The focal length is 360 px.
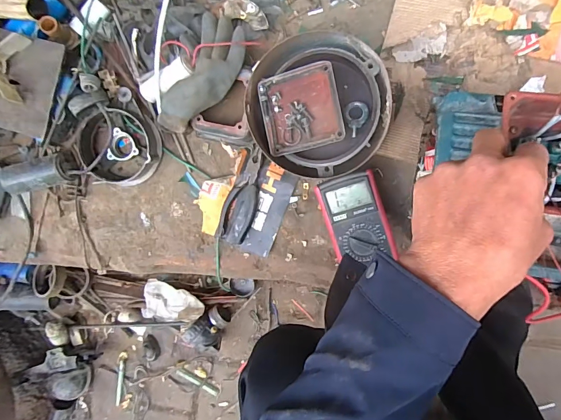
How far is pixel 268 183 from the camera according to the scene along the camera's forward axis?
0.59 m

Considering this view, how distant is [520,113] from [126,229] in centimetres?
62.1

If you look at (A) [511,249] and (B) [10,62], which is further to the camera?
(B) [10,62]

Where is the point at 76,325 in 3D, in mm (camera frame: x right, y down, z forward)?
(-474, 270, 896)

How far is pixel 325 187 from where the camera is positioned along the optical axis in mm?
534

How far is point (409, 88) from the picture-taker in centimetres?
52.5

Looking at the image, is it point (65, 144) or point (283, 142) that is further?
point (65, 144)

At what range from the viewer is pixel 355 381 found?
0.759 ft

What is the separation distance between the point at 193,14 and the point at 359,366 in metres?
0.59

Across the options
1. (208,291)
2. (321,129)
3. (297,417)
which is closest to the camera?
(297,417)

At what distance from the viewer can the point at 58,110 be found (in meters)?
0.58

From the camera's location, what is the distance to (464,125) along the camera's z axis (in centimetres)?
35.6

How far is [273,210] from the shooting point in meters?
0.60

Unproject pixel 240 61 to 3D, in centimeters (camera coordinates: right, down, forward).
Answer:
(-5.9, -22.3, 53.5)

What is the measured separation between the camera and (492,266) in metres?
0.21

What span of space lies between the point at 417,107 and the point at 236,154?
0.29 m

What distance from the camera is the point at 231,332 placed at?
32.05 inches

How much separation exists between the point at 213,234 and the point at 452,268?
468 mm

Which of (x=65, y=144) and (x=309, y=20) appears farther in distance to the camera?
(x=65, y=144)

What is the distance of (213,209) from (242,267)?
119mm

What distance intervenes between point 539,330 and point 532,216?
0.63m

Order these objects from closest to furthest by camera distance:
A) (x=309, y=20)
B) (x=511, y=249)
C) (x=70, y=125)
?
(x=511, y=249) < (x=309, y=20) < (x=70, y=125)

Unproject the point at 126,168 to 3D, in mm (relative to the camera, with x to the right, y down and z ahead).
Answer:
(-270, -74, 655)
